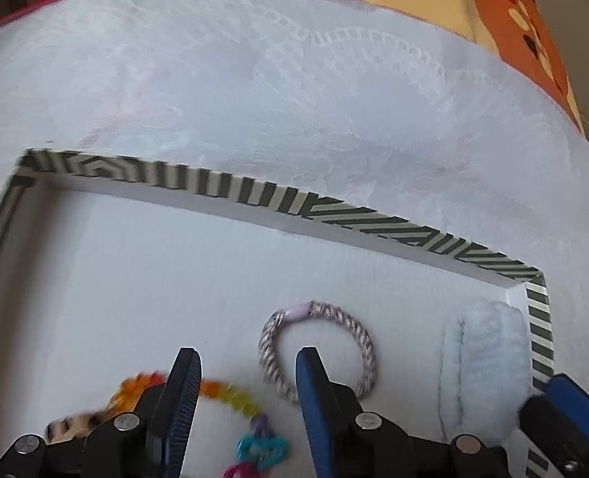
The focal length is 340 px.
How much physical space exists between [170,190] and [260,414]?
11.5 centimetres

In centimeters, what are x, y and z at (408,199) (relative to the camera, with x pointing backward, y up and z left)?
(-21.6, 2.7, -7.6)

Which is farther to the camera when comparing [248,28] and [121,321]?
[248,28]

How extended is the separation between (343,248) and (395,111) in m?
0.10

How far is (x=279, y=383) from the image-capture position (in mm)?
148

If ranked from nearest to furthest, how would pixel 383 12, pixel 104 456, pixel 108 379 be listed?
pixel 104 456
pixel 108 379
pixel 383 12

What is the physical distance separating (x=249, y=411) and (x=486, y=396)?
126 mm

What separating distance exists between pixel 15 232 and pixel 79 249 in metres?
0.04

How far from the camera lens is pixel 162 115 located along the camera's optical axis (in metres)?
0.18

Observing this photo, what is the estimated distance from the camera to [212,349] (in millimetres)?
147

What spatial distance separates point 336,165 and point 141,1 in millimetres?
175

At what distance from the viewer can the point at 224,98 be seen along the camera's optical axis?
0.19 meters

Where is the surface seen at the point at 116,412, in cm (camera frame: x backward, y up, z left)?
(-11.6, -7.3, 7.4)

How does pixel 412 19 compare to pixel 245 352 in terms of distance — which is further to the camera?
pixel 412 19

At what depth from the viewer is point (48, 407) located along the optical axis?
110mm

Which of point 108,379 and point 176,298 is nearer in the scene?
point 108,379

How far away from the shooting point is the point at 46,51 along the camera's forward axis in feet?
0.52

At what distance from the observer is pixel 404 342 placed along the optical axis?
178 mm

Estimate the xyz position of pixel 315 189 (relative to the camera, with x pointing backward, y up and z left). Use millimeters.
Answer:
(-199, 29, -12)

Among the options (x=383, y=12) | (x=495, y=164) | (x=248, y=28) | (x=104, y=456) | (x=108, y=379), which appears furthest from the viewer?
(x=495, y=164)

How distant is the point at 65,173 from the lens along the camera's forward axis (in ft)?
0.47

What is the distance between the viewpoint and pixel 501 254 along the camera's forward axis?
0.602 ft

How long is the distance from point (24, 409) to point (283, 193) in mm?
163
